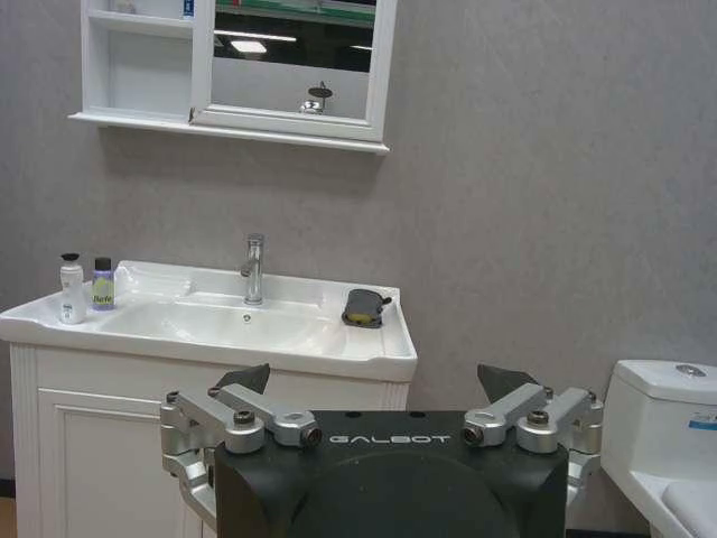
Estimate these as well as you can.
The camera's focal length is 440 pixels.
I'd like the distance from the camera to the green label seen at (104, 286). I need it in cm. about 99.8 centimetres
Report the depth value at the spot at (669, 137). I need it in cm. about 115.8 centimetres
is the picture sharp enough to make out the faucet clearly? yes, reasonably sharp
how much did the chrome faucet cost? i can't tell the faucet's price from a photo.
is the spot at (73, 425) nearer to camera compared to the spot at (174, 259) yes
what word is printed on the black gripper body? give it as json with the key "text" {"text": "GALBOT"}
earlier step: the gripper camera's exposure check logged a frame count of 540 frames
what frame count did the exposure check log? 540 frames
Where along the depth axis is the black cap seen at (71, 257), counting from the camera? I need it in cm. about 87.9 centimetres
